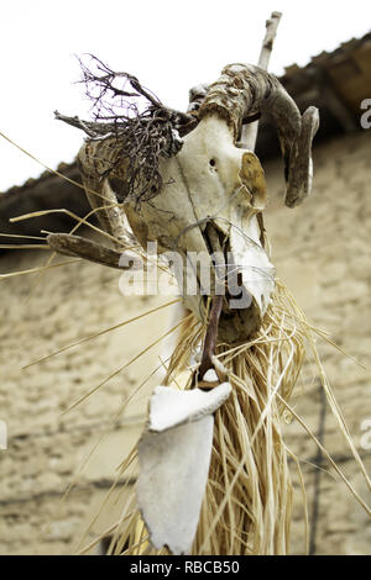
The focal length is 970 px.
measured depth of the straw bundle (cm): 116.5
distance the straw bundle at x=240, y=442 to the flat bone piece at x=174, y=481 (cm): 21.0
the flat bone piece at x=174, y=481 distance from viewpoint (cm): 96.9
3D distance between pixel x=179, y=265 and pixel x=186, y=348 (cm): 18.9
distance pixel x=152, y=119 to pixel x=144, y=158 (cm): 5.4
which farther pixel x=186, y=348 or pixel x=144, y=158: pixel x=186, y=348
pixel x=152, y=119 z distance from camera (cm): 118.6
